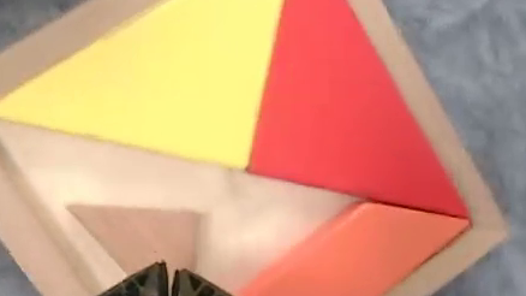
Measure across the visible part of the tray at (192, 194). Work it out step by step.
Actual span ≈ 12.5 cm
Edge pixels: (36, 287), (415, 63)
Apparent span = √((415 - 36)² + (287 - 63)²) = 440 px
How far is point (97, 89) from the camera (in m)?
0.141
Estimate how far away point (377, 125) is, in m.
0.155
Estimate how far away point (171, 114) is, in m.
0.144
